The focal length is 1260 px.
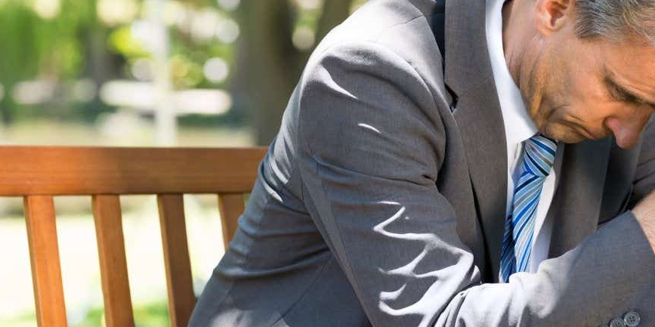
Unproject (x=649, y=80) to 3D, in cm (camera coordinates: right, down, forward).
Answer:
(53, -14, 207)

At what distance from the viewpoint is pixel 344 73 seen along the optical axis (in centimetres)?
204

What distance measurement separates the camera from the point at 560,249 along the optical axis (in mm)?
2327

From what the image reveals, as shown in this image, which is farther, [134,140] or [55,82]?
[55,82]

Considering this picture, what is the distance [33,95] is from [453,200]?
18705mm

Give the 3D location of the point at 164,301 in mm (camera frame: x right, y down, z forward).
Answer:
(-1055, 895, 8284)

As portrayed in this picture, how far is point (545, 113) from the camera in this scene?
2202mm

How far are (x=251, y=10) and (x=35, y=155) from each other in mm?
6280

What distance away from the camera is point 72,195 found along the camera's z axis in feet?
8.73

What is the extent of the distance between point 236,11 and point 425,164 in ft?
23.5

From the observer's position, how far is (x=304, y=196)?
213 centimetres

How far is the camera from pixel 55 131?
61.6 feet

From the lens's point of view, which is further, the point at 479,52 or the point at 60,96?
the point at 60,96

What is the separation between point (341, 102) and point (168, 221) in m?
0.85

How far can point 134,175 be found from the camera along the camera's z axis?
2.70 meters

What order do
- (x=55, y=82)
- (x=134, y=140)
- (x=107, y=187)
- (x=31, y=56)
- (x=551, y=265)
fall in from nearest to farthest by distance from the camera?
(x=551, y=265) < (x=107, y=187) < (x=31, y=56) < (x=134, y=140) < (x=55, y=82)

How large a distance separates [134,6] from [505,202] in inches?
457

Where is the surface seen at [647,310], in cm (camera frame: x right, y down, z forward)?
(49, 23, 192)

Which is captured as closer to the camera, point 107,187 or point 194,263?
point 107,187

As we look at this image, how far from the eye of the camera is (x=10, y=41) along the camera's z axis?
28.7 feet

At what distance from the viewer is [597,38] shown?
2.06m

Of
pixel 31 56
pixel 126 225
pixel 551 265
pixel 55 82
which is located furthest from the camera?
pixel 55 82

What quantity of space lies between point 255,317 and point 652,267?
0.70 metres
